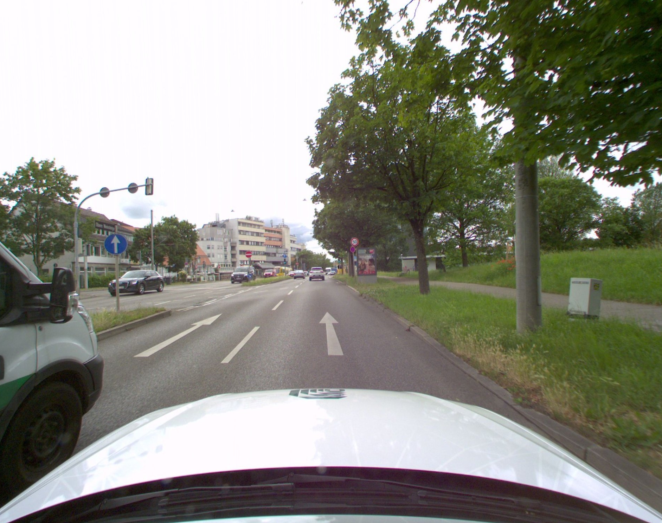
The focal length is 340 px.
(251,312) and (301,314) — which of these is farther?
(251,312)

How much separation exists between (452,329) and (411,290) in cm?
662

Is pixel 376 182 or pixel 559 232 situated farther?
pixel 559 232

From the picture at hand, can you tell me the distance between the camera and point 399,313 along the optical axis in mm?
9192

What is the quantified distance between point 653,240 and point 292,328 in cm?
5918

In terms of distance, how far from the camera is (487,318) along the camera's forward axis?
268 inches

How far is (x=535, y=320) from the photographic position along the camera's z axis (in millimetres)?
6054

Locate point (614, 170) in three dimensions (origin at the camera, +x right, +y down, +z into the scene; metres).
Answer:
(3.53, -1.13, 4.49)

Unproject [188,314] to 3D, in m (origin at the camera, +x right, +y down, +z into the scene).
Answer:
(-4.43, 1.61, 10.25)

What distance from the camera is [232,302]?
1394cm

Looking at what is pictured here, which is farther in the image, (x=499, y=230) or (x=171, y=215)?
(x=171, y=215)

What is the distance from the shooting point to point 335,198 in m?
14.9

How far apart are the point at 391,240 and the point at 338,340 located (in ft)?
228

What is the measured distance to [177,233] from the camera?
2088 inches

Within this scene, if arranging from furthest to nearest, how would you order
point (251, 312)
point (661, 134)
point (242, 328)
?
point (251, 312)
point (242, 328)
point (661, 134)

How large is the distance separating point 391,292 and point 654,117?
34.2 feet

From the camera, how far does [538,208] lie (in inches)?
243

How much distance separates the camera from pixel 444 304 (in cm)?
930

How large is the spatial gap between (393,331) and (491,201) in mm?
21969

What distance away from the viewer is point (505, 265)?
17962 mm

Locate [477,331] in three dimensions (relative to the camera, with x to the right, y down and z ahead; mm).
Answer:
(2555, 1223, 6196)

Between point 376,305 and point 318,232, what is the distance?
2427cm

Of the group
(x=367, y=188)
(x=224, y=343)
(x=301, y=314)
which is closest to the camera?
(x=224, y=343)
